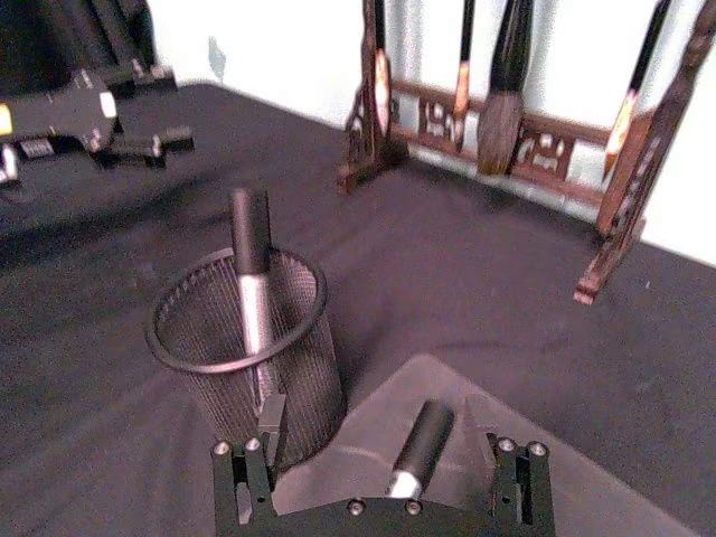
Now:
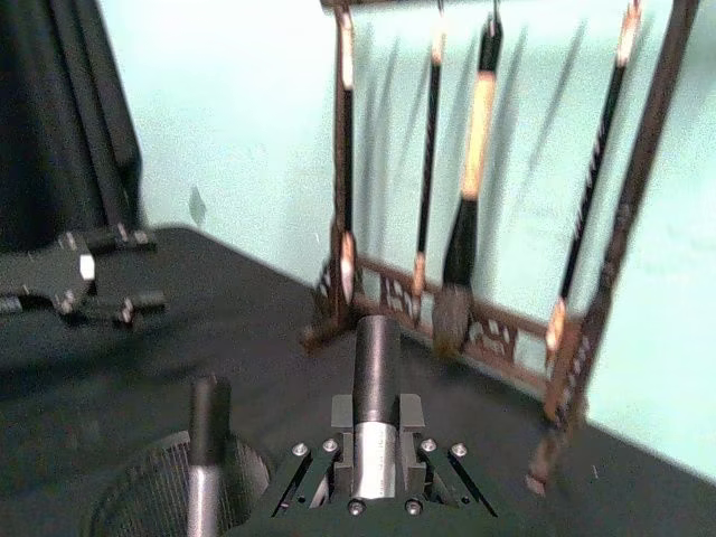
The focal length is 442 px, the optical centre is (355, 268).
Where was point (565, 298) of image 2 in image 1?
[636, 90]
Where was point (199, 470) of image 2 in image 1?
[247, 278]
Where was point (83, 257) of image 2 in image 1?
[102, 95]
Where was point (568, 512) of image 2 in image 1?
[616, 320]
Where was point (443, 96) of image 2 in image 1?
out of view
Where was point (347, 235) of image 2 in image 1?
[380, 54]
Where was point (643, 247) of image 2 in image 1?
out of view
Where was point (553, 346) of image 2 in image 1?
[615, 150]
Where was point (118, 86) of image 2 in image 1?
out of view
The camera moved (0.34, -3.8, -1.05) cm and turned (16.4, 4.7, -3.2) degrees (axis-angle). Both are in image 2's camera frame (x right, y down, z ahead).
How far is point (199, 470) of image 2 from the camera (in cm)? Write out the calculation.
Match in image 1: (247, 278)
Lens distortion: small
Without the rotation = (247, 278) rotated by (-16.4, -4.7, 3.2) degrees = (197, 403)
Parallax in y = 403 - 470 = -67 px
Pixels from centre = 403 - 268 = 135 px
Depth = (focal length * move down - pixels from centre * move ahead) / parallax = (442 * (-3.8) - 135 * (-1.05)) / (-67) = (-1679.6 - (-141.75)) / (-67) = -1537.85 / (-67) = 23.0 cm
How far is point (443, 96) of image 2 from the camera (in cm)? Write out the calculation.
Match in image 1: out of view, so can't triangulate
Estimated depth ~ 38.5 cm
